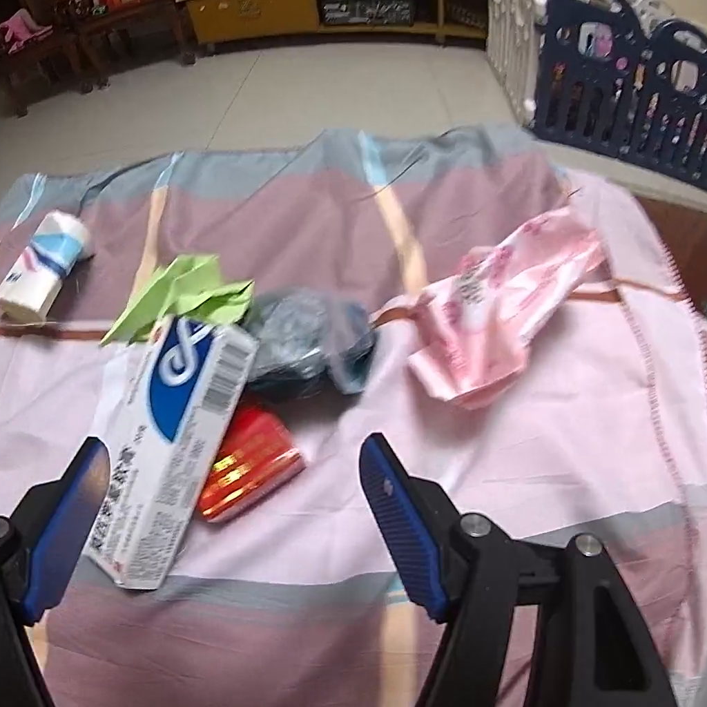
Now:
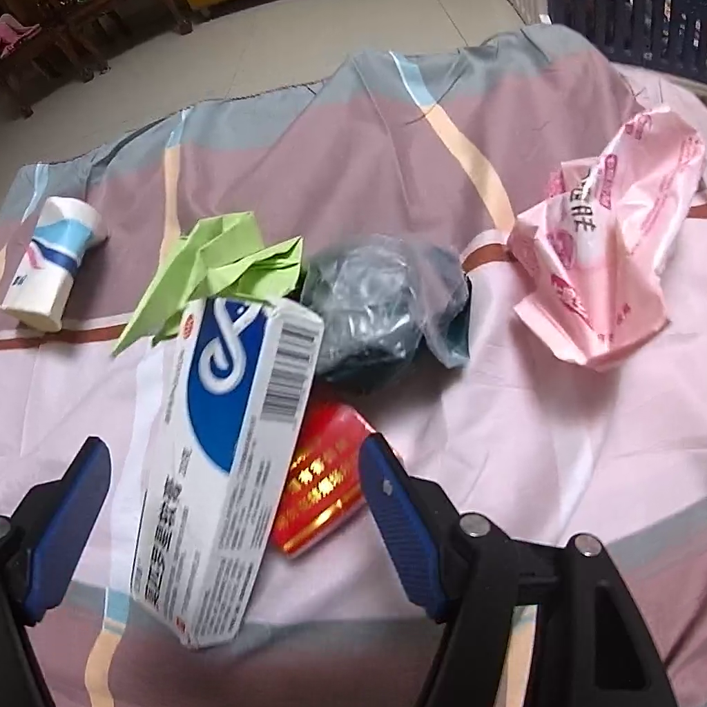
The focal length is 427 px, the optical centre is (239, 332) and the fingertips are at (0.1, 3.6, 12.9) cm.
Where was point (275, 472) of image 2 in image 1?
[207, 450]
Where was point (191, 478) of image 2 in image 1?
[143, 446]
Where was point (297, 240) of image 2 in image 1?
[249, 283]
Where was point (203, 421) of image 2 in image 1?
[158, 404]
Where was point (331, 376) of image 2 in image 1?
[256, 385]
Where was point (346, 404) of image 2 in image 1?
[266, 408]
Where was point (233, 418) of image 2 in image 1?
[180, 405]
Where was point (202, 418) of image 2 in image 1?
[158, 402]
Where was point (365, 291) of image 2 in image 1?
[290, 327]
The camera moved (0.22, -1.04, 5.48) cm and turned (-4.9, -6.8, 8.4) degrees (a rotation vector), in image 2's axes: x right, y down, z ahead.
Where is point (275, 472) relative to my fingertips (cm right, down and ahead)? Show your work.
Match in image 1: (207, 450)
Lens distortion: small
With the camera's turn undone = (207, 450) rotated by (4.9, 6.8, -8.4) degrees = (272, 411)
Shift in y = 411 - 472 = -61 px
Pixels from centre = 411 - 332 = 79 px
Depth = (focal length * move down - pixels from centre * move ahead) / shift = (427 * (-1.04) - 79 * 5.48) / (-61) = (-444.08 - 432.92) / (-61) = -877 / (-61) = 14.4 cm
Right of the camera: about 1.3 cm
Down from the camera: about 4.9 cm
From the fingertips = (right, down, depth) - fingertips = (1.3, 4.9, 14.4) - (0.1, 3.6, 12.9) = (1.2, 1.3, 1.5) cm
If I closed now, would that point be between the fingertips? maybe
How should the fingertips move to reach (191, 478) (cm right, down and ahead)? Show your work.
Match in image 1: (143, 446)
Lens distortion: small
With the camera's turn undone = (143, 446) rotated by (4.9, 6.8, -8.4) degrees = (211, 415)
Shift in y = 415 - 478 = -63 px
Pixels from centre = 415 - 332 = 83 px
Depth = (focal length * move down - pixels from centre * move ahead) / shift = (427 * (-1.04) - 83 * 5.48) / (-63) = (-444.08 - 454.84) / (-63) = -898.92 / (-63) = 14.3 cm
Right of the camera: about -1.7 cm
Down from the camera: about 5.1 cm
From the fingertips = (right, down, depth) - fingertips = (-1.7, 5.1, 14.3) - (0.1, 3.6, 12.9) = (-1.8, 1.5, 1.4) cm
If I closed now, would that point be between the fingertips? maybe
